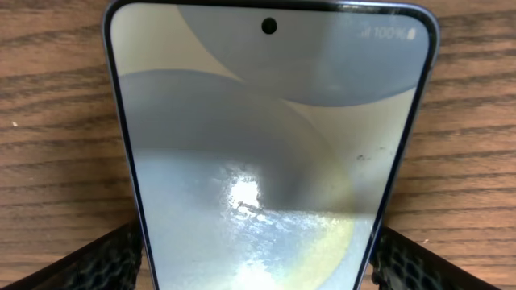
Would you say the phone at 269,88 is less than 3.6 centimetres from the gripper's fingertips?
nope
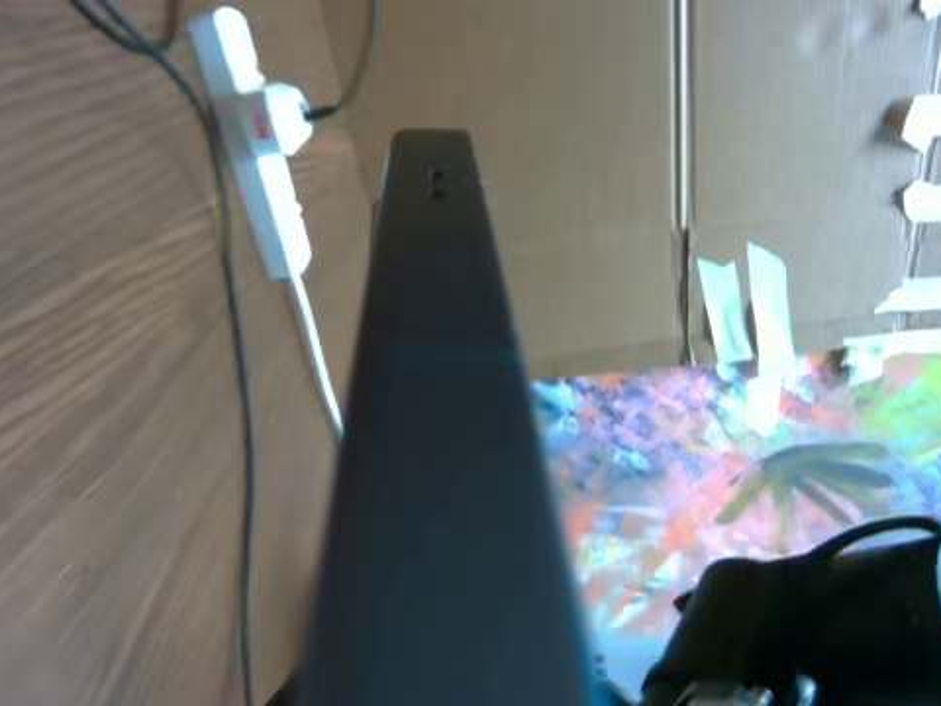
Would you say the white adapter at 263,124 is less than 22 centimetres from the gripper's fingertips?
nope
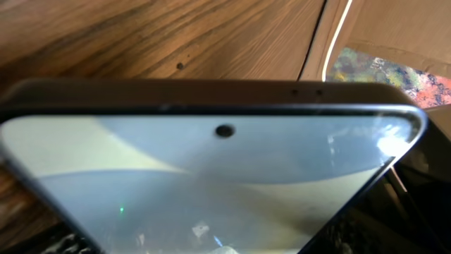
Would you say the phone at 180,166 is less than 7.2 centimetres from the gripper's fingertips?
yep
